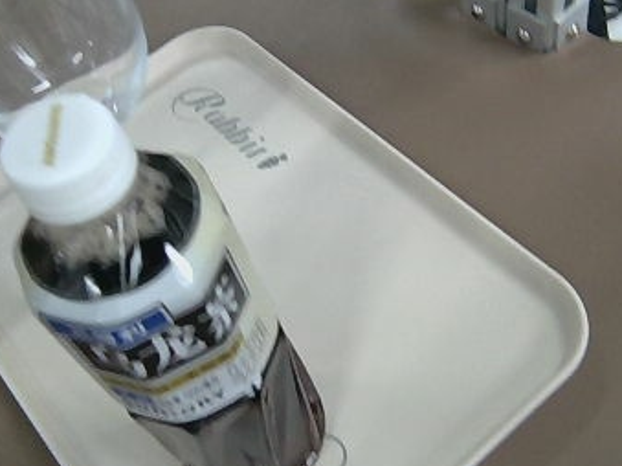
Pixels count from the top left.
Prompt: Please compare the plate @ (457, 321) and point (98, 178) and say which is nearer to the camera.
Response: point (98, 178)

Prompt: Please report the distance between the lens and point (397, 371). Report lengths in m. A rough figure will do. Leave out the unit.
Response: 0.39

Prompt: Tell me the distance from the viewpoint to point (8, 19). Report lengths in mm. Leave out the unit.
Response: 281

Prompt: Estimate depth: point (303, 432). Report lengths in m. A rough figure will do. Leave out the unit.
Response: 0.35

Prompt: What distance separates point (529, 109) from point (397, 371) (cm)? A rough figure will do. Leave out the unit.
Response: 17

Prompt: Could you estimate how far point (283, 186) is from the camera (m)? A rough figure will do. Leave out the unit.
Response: 0.46

